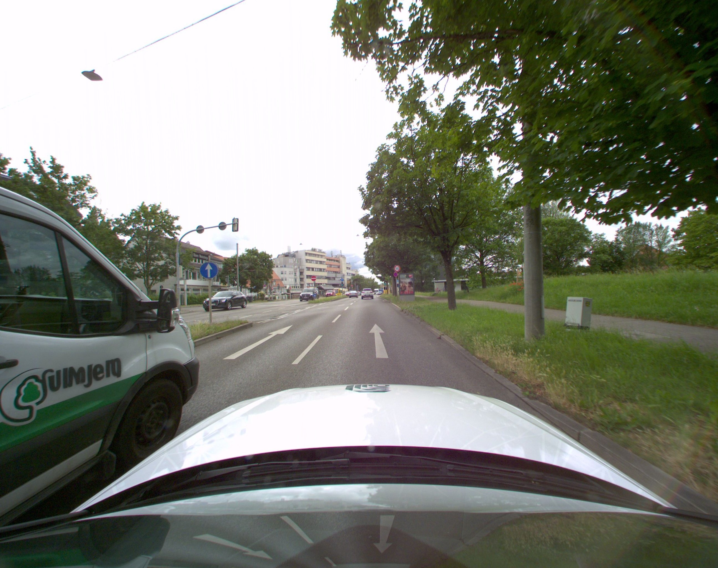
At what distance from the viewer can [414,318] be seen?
458 inches

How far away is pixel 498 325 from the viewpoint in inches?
285

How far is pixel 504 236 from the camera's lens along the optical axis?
25222mm

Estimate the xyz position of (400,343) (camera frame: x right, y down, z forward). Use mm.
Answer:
(962, 1566, 7033)

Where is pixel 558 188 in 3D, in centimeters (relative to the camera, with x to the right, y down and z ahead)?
(225, -107, 311)

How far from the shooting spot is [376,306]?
19.3 meters

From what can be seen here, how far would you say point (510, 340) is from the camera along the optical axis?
18.5 ft

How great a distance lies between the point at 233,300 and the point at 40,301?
21174 millimetres

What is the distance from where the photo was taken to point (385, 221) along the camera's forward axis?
1200 centimetres

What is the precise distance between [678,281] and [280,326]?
1425 cm

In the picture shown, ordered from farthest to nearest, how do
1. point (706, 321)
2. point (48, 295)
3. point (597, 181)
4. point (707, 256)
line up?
point (707, 256) > point (706, 321) > point (597, 181) > point (48, 295)

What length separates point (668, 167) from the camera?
2.98 metres

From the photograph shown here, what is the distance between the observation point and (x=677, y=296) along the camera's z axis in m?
8.36

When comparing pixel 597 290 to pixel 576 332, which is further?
pixel 597 290

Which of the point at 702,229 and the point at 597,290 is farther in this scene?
the point at 702,229

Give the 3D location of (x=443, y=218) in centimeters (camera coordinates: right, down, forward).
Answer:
(367, -294, 1243)

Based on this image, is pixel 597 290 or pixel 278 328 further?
pixel 597 290

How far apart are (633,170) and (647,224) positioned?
215 feet

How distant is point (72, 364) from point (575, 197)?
5.06 meters

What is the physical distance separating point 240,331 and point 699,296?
46.4ft

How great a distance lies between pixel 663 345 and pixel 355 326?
7724 mm

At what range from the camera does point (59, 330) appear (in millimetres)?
1508

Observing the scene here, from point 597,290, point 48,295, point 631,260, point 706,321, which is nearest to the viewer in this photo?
point 48,295
